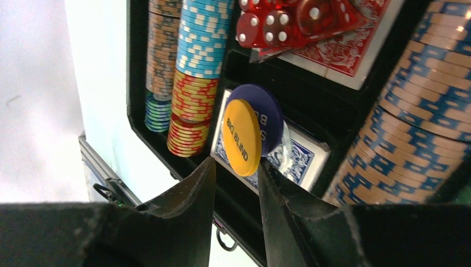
The yellow BIG BLIND button lies roughly 2 cm from the fingertips.
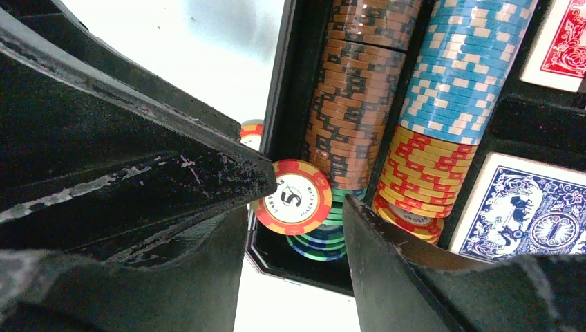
The blue-backed card deck lies roughly 12 cm from the fingertips.
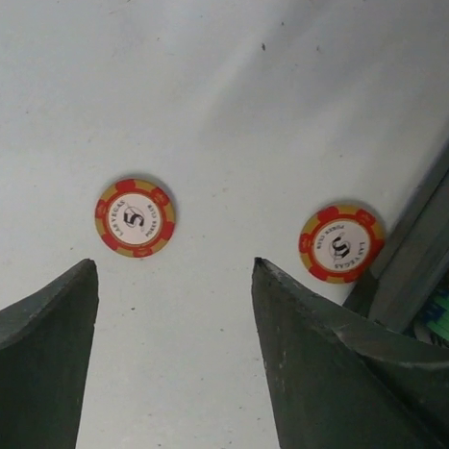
The chip located at (134, 208) lies roughly 6 cm from the fingertips.
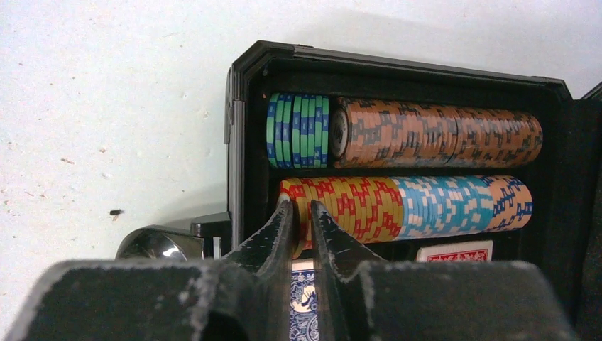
The blue-backed card deck located at (304, 300) lies roughly 7 cm from the fingertips.
